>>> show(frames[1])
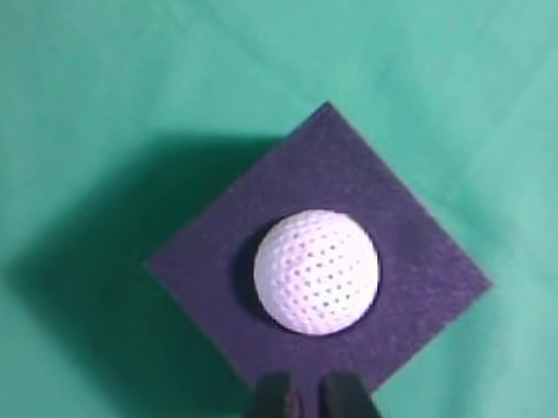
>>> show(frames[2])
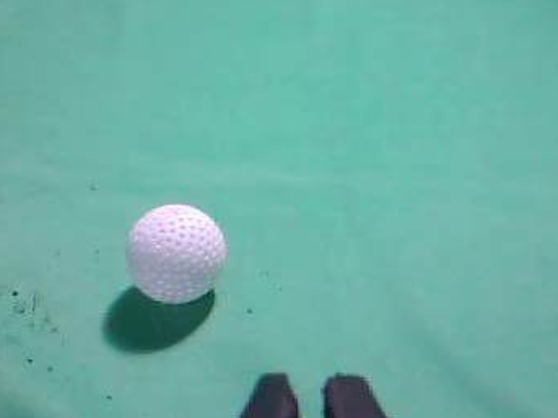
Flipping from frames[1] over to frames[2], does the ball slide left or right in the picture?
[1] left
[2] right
[1]
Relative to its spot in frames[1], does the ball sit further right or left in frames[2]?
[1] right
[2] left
[2]
